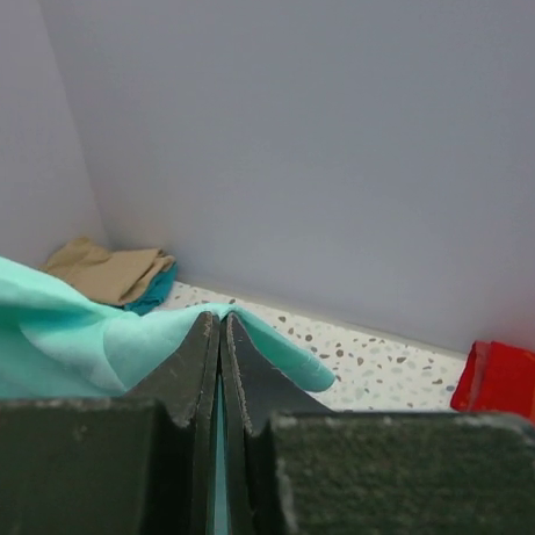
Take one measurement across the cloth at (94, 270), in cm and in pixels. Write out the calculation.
Real size ~ 26.5 cm
Endpoints: (46, 263), (152, 279)
Apparent size = sqrt((152 - 46)**2 + (279 - 263)**2) = 107 px
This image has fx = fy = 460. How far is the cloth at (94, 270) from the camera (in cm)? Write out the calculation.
Distance from the camera = focal length * real size / apparent size = 460 * 26.5 / 107 = 113.9 cm
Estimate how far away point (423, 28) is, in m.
0.61
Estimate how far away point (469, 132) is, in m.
0.65
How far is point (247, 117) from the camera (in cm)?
81.8
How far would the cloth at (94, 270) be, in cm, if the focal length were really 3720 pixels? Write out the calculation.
Distance from the camera = focal length * real size / apparent size = 3720 * 26.5 / 107 = 921.3 cm
